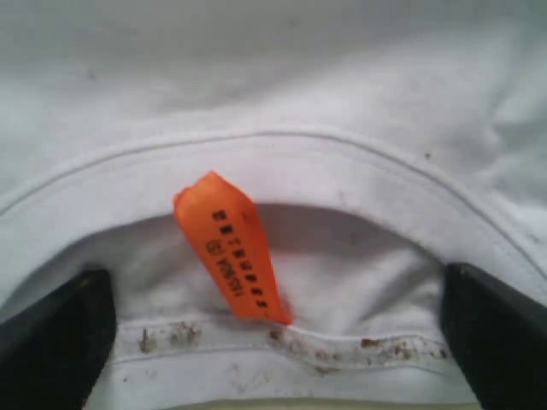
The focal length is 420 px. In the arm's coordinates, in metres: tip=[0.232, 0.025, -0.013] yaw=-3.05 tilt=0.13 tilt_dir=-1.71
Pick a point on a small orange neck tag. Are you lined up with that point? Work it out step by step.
Small orange neck tag: at (232, 252)
Spot straight below the gripper: (277, 298)
Gap right in the image ≈ -0.012 m
Gap up in the image ≈ 0.017 m
Image right, in the arm's axes = (cos(yaw), sin(yaw)) = (cos(-3.05), sin(-3.05)) = (-0.996, -0.091)
Image up, in the arm's axes = (-sin(yaw), cos(yaw)) = (0.091, -0.996)
Move = gap right × image right + gap up × image up = -0.012 × (-0.996, -0.091) + 0.017 × (0.091, -0.996) = (0.013, -0.016) m
Goal = tip + move = (0.232, 0.025) + (0.013, -0.016) = (0.245, 0.009) m
Length of the move = √(0.013² + (-0.016)²) = 0.021 m
Lined up (within 0.02 m)? 0.021 ≥ 0.02, so no
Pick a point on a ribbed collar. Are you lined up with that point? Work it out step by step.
Ribbed collar: at (282, 162)
Spot straight below the gripper: (277, 298)
Gap right in the image ≈ 0.001 m
Gap up in the image ≈ 0.039 m
Image right, in the arm's axes = (cos(yaw), sin(yaw)) = (cos(-3.05), sin(-3.05)) = (-0.996, -0.091)
Image up, in the arm's axes = (-sin(yaw), cos(yaw)) = (0.091, -0.996)
Move = gap right × image right + gap up × image up = 0.001 × (-0.996, -0.091) + 0.039 × (0.091, -0.996) = (0.003, -0.039) m
Goal = tip + move = (0.232, 0.025) + (0.003, -0.039) = (0.235, -0.014) m
Length of the move = √(0.003² + (-0.039)²) = 0.039 m
Lined up (within 0.02 m)? 0.039 ≥ 0.02, so no
